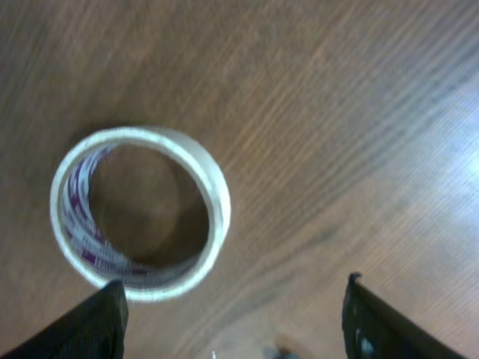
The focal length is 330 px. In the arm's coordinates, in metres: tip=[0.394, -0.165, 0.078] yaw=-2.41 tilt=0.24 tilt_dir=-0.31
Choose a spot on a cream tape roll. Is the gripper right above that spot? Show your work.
Cream tape roll: at (153, 284)
Spot straight below the gripper: (255, 209)
Error right in the image ~ -0.053 m
Error up in the image ~ -0.040 m
Image right, in the arm's axes = (cos(yaw), sin(yaw)) = (cos(-2.41), sin(-2.41)) = (-0.744, -0.668)
Image up, in the arm's axes = (-sin(yaw), cos(yaw)) = (0.668, -0.744)
Move = error right * image right + error up * image up = -0.053 * (-0.744, -0.668) + (-0.040) * (0.668, -0.744) = (0.013, 0.065) m
New position = tip + move = (0.394, -0.165) + (0.013, 0.065) = (0.407, -0.100) m
Distance to move = sqrt(0.013**2 + 0.065**2) = 0.066 m
Lined up (within 0.02 m)? 0.066 >= 0.02, so no
